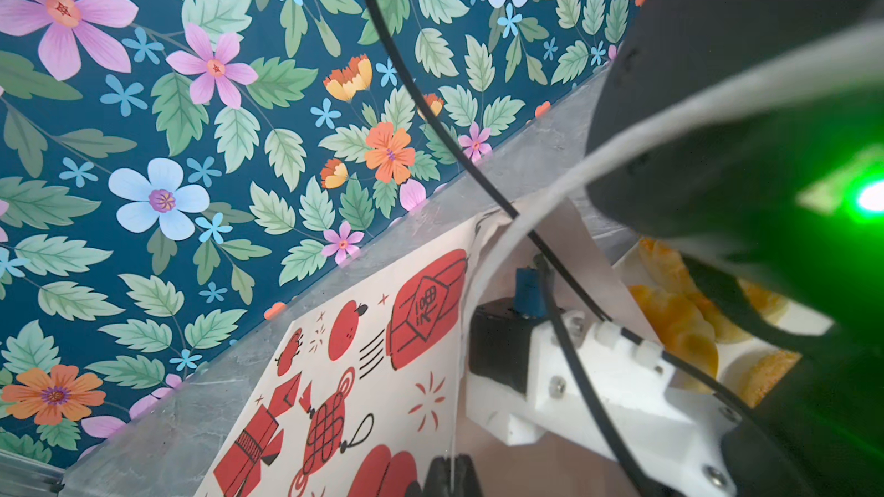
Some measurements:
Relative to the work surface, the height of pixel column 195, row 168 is 177 mm.
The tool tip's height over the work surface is 207 mm.
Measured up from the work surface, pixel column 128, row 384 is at 22 mm.
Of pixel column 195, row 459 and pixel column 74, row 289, pixel column 195, row 459 is lower.
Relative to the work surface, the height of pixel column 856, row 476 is 199 mm.
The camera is 304 mm above the work surface.
